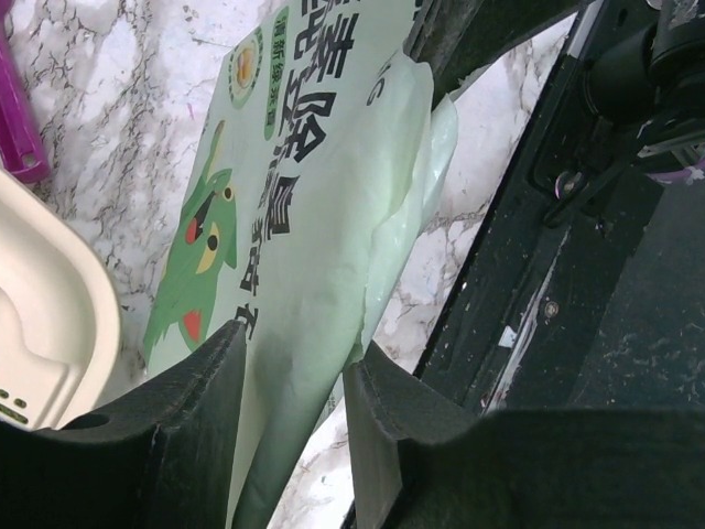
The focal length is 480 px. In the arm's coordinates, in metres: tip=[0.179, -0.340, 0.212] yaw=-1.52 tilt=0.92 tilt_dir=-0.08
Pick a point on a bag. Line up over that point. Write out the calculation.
Bag: at (307, 198)
Going straight down, the gripper lands at: (293, 330)
Gap right in the image ≈ 0.002 m
Gap up in the image ≈ 0.037 m
Image right, in the arm's axes = (cos(yaw), sin(yaw)) = (cos(-1.52), sin(-1.52)) = (0.051, -0.999)
Image up, in the arm's axes = (-sin(yaw), cos(yaw)) = (0.999, 0.051)
Move = gap right × image right + gap up × image up = 0.002 × (0.051, -0.999) + 0.037 × (0.999, 0.051) = (0.037, 0.000) m
New position = tip + move = (0.179, -0.340) + (0.037, 0.000) = (0.216, -0.340) m
Length of the move = √(0.037² + 0.000²) = 0.037 m
Lined up before the move (within 0.02 m)? 0.037 ≥ 0.02, so no
